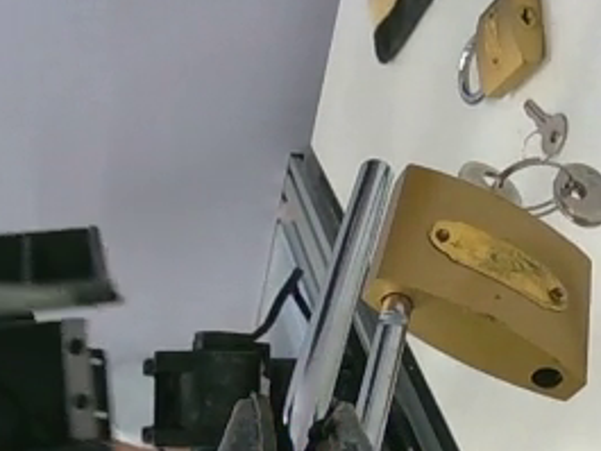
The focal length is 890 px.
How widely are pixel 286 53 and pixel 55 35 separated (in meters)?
0.207

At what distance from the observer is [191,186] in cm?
90.0

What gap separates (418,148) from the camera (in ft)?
1.928

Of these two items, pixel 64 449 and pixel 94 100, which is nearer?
pixel 64 449

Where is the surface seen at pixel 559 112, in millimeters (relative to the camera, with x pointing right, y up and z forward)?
(123, 53, 424)

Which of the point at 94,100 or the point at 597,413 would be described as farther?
the point at 94,100

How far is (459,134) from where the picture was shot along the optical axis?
52.8 centimetres

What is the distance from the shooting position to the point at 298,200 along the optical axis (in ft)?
2.826

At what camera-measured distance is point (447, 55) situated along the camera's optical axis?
1.819ft

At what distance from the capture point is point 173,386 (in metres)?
0.581

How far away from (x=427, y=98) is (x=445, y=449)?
0.224m

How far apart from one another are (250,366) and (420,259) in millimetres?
401

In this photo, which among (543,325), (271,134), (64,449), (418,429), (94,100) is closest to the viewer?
(543,325)

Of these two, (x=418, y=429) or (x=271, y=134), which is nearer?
(x=418, y=429)

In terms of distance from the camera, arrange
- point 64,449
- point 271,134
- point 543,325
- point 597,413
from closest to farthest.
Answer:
point 543,325 < point 64,449 < point 597,413 < point 271,134

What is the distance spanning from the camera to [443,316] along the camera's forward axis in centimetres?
20.3

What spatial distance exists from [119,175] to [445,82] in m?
0.420

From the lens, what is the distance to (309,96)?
0.873 m

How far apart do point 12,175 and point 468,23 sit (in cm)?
50.0

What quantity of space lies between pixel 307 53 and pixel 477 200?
647 mm

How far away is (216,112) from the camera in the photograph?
863mm

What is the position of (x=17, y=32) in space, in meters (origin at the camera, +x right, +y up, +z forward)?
(-0.244, 0.165, 0.788)

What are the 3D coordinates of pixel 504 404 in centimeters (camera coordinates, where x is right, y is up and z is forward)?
(10.6, -9.3, 45.2)
